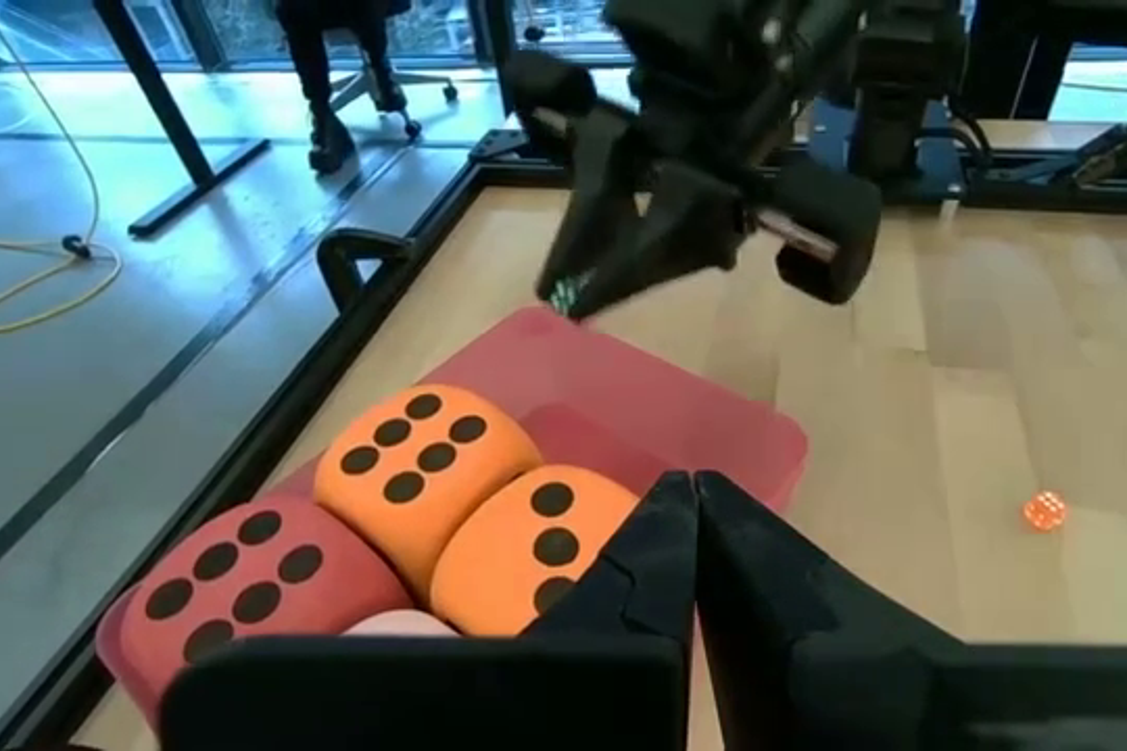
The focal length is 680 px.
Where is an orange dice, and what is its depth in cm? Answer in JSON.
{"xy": [435, 449], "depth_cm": 29.9}
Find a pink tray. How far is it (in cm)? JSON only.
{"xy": [625, 418], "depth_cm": 40.6}
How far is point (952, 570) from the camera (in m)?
0.32
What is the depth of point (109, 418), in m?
1.70
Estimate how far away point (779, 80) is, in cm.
27.1
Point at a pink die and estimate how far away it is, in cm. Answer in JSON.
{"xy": [272, 572], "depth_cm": 25.8}
